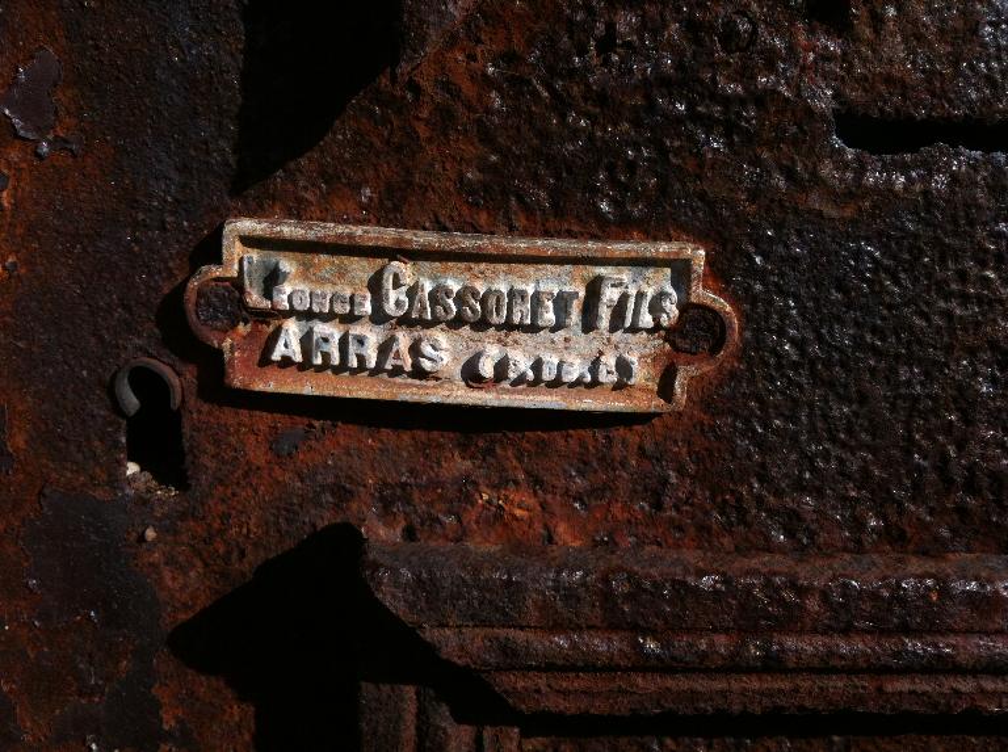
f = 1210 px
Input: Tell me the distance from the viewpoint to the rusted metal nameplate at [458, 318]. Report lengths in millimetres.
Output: 255 millimetres, roughly.
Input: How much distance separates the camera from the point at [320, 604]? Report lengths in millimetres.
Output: It's about 267 millimetres away.
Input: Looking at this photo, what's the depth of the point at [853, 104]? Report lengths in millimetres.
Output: 248 millimetres.
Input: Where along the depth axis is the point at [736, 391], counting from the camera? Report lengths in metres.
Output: Maybe 0.260 metres.
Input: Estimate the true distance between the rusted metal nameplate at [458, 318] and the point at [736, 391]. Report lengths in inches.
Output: Best guess: 2.4 inches.
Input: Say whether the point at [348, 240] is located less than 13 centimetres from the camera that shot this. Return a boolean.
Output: False
